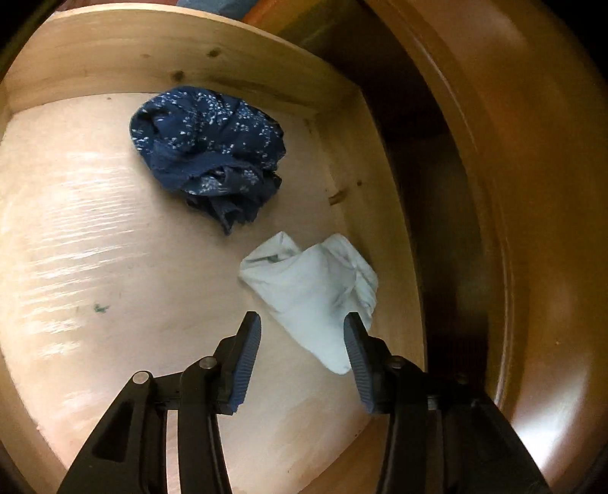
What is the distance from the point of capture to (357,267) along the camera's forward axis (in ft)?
0.582

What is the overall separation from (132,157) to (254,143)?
73 mm

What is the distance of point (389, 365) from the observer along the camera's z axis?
0.070m

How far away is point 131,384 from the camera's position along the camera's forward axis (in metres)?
0.054

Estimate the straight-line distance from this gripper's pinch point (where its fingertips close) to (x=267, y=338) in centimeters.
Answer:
3.6

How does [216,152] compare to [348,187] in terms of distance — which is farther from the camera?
[348,187]

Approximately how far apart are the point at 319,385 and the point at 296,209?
147mm

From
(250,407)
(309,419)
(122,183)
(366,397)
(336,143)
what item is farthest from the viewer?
(336,143)

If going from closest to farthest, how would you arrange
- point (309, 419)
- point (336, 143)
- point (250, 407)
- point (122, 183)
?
point (122, 183)
point (250, 407)
point (309, 419)
point (336, 143)

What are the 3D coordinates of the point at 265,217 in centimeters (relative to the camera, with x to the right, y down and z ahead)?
(-2.7, -2.9, 16.2)

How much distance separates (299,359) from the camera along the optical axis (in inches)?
6.49

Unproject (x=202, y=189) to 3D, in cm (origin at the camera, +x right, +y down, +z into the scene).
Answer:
(-4.8, -3.2, 9.9)

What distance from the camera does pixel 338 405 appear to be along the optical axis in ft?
0.615

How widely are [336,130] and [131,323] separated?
22.6 cm

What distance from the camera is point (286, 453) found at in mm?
137

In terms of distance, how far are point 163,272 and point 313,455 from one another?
0.195 metres

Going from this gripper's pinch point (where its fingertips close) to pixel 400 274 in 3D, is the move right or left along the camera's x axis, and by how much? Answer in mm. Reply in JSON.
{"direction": "right", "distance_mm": 88}

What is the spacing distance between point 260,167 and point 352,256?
0.320 feet

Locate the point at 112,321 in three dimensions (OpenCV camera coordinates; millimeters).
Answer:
(-95, 32, 84)

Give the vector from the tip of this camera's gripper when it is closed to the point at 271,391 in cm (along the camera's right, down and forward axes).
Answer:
(-2.3, 5.6, 1.3)

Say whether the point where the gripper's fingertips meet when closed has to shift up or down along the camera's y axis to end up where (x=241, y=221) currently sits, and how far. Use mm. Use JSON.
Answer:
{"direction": "up", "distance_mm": 60}

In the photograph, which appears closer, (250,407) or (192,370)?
(192,370)

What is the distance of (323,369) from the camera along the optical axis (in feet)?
0.595

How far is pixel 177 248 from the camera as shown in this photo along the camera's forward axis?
115 mm

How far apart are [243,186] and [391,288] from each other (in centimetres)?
16.4

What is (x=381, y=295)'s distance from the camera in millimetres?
219

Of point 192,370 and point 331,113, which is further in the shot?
point 331,113
